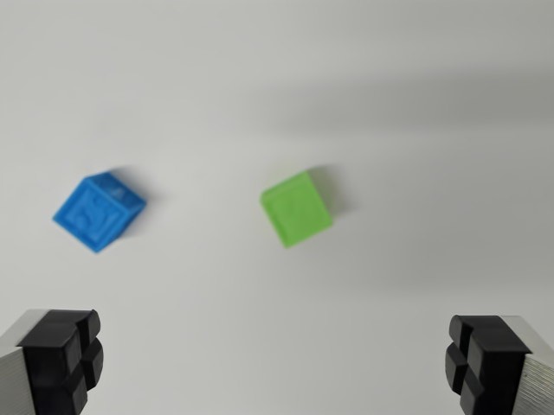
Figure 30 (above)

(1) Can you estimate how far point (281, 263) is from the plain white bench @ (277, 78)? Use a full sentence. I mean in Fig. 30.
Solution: Point (281, 263) lies at a distance from the plain white bench @ (277, 78) of about 0.20m.
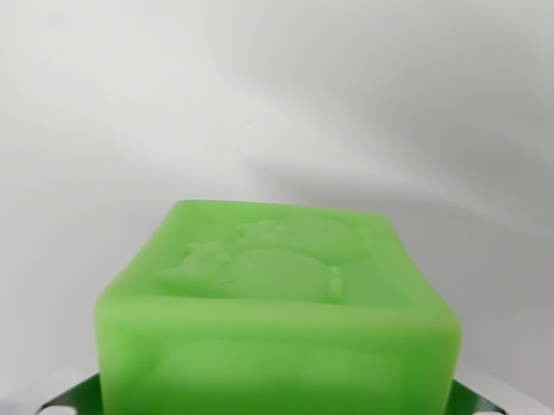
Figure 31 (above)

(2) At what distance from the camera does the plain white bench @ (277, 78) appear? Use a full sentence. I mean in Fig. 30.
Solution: By my estimate, the plain white bench @ (277, 78) is 0.45m from the camera.
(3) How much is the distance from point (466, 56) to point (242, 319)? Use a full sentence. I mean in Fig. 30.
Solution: The distance of point (466, 56) from point (242, 319) is about 0.36m.
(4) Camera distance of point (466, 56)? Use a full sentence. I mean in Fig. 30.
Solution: The range from the camera to point (466, 56) is 0.44m.
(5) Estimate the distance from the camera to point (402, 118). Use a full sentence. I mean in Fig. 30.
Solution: In camera coordinates, point (402, 118) has a depth of 0.46m.
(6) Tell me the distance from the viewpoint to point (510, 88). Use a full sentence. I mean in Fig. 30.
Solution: Point (510, 88) sits 0.45m from the camera.
